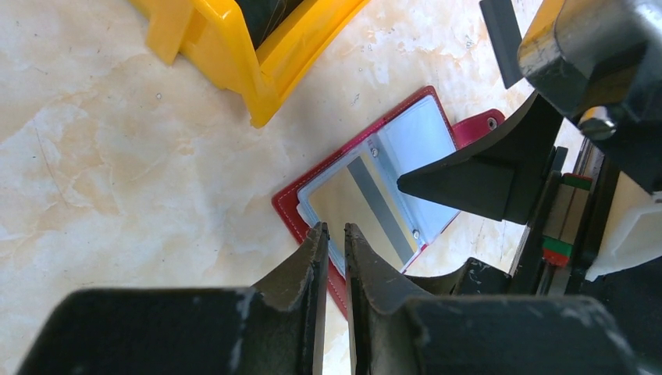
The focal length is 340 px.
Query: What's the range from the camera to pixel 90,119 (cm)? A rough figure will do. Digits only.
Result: 15
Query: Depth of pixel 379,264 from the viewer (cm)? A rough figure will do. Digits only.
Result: 10
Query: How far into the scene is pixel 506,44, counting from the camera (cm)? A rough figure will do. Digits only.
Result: 33
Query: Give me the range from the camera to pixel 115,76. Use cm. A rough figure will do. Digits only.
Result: 16
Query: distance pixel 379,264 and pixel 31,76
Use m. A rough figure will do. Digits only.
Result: 0.16
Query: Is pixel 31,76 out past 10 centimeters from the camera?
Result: yes
